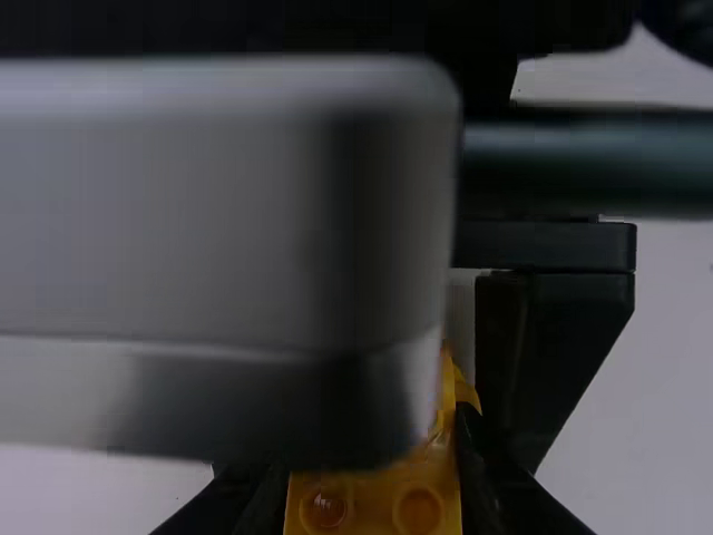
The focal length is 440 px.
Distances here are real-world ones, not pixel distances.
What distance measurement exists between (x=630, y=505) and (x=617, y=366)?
0.140 feet

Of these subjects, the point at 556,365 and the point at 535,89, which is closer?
the point at 556,365

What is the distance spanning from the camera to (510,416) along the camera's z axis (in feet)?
0.294

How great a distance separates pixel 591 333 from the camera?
7.7cm

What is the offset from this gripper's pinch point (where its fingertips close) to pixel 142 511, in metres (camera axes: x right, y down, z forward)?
(-0.067, 0.037, 0.033)

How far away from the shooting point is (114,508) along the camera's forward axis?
0.422ft

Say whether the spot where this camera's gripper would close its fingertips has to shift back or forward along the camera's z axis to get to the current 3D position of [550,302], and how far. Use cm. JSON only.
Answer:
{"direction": "back", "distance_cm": 2.0}

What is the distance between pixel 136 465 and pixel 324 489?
83 millimetres

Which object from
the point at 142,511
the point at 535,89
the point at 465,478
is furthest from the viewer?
the point at 535,89

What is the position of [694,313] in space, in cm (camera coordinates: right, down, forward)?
(11.9, 1.5, 15.5)

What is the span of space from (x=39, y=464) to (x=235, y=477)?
0.372ft

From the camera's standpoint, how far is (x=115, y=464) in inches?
5.26

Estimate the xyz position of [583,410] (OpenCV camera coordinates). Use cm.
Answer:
(7.1, 4.5, 14.1)

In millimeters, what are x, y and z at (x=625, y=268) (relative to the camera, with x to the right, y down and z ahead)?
(44, -1, 74)

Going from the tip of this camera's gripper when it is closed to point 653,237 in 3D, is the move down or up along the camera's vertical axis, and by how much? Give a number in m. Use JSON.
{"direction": "up", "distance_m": 0.048}

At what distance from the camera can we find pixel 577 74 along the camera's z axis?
0.680 ft

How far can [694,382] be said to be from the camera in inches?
5.70

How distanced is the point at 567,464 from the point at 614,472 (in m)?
0.014

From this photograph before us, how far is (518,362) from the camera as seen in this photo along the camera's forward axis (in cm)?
8.3

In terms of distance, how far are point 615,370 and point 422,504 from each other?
0.324ft

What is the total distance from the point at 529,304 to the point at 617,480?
9.4 cm

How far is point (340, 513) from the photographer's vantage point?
8.1 cm

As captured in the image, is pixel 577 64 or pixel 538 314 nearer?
pixel 538 314

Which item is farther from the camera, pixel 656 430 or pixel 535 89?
pixel 535 89

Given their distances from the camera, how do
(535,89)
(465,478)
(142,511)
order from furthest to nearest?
(535,89)
(142,511)
(465,478)

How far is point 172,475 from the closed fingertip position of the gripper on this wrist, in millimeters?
76

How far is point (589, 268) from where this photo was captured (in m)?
0.074
